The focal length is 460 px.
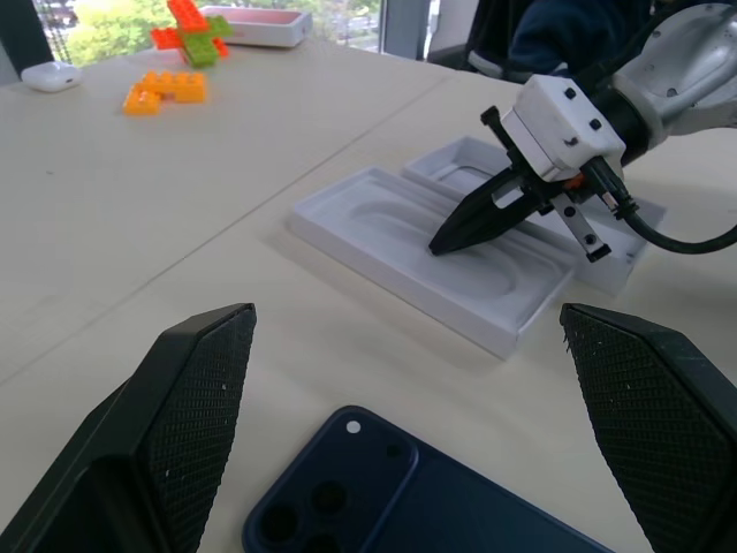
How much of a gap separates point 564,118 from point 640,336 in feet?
0.545

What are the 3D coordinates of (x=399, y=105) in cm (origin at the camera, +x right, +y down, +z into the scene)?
(3.2, -19.5, 50.2)

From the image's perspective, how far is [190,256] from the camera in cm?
28.0

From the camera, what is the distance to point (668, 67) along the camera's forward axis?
23.3 cm

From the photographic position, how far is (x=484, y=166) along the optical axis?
1.254 feet

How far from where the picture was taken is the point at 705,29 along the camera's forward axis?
0.226 m

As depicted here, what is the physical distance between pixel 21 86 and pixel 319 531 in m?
0.545

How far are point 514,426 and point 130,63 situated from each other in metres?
0.583

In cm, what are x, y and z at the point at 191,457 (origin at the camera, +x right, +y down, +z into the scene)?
(-2.7, 2.7, 6.8)

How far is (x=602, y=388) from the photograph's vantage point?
0.085 meters

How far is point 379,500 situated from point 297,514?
3.1cm

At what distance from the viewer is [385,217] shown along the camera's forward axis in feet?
1.054

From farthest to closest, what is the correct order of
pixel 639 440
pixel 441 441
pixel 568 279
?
pixel 568 279
pixel 441 441
pixel 639 440

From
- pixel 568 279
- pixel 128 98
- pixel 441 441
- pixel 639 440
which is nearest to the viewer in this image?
pixel 639 440

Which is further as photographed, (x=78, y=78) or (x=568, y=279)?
(x=78, y=78)

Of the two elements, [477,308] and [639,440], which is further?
[477,308]

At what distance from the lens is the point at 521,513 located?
0.171m

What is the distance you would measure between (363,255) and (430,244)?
4.8cm

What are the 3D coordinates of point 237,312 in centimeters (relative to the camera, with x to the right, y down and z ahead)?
(-2.7, 0.7, 9.2)

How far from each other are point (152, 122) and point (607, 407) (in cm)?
45.4

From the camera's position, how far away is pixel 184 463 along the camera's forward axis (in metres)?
0.066

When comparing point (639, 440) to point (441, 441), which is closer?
point (639, 440)

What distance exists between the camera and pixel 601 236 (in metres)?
0.318
